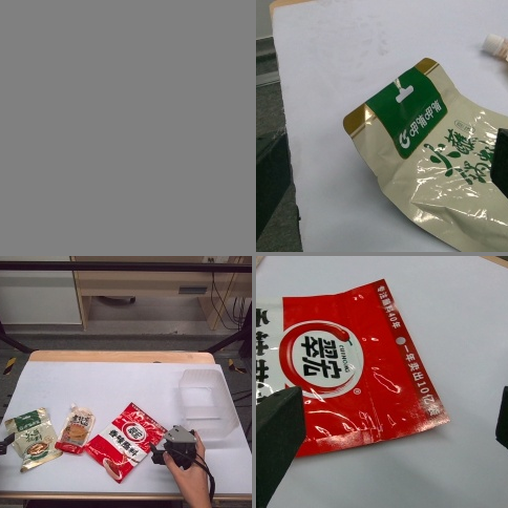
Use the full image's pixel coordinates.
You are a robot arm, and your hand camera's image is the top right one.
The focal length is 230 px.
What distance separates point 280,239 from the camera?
0.658 metres

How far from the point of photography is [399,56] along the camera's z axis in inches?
10.48

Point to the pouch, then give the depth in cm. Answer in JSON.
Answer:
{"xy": [436, 158], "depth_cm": 18.1}

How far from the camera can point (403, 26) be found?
12.18 inches

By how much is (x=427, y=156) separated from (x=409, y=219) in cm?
5.3

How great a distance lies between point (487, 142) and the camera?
19.0 centimetres

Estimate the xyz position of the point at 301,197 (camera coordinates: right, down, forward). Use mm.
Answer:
(-57, 51, 157)

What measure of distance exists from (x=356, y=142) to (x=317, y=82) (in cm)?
12.1

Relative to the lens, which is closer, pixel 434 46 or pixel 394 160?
pixel 394 160

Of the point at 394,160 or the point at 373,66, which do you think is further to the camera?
the point at 373,66

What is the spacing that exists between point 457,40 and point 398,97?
16.7 centimetres

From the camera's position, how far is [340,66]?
253 mm

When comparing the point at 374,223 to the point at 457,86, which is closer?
the point at 374,223

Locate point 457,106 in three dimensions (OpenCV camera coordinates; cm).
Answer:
(6.9, -1.8, 21.5)

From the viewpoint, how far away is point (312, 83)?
23.5 cm

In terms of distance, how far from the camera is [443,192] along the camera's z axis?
162 millimetres

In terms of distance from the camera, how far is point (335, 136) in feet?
0.629

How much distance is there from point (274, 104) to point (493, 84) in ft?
3.480
